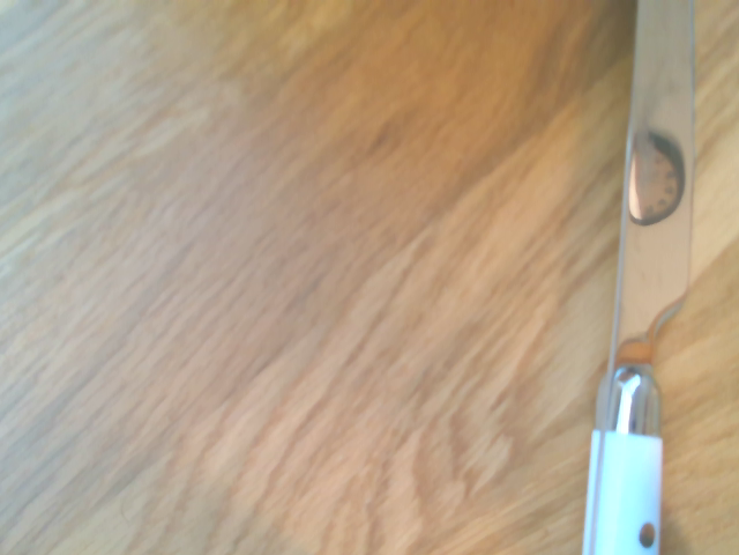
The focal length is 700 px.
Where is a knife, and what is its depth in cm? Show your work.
Position in the image: (625, 480)
Endpoints: (619, 275), (687, 282)
Span in the image = √((687 - 619)² + (282 - 275)²) = 68 px
Real span ≈ 1.5 cm
Depth = focal length · real span / span in the image = 700 · 1.5 / 68 = 15.4 cm
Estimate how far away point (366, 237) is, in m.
0.152
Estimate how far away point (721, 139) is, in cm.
16.2
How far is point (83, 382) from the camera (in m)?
0.143
